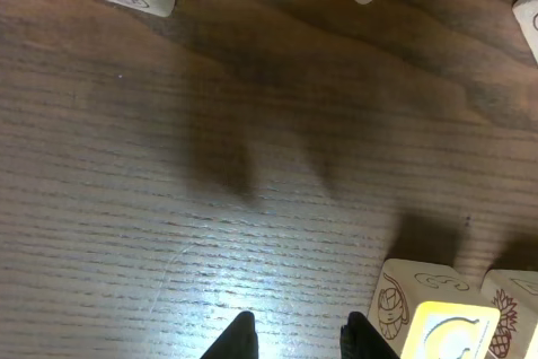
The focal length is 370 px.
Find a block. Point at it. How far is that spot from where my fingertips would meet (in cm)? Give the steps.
Where the fingertips would meet: pixel (293, 333), depth ≈ 9.5 cm
Block: pixel (433, 317), depth ≈ 11.4 cm
Forward = object depth - fingertip depth = 11.4 - 9.5 = 1.9 cm
Right of the fingertips ≈ 4.4 cm
Down from the fingertips ≈ 0.2 cm
Total distance = √(forward² + right² + down²) = √(1.9² + 4.4² + 0.2²) = 4.8 cm
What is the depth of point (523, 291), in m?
0.131
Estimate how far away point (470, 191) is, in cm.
13.6
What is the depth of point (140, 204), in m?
0.121
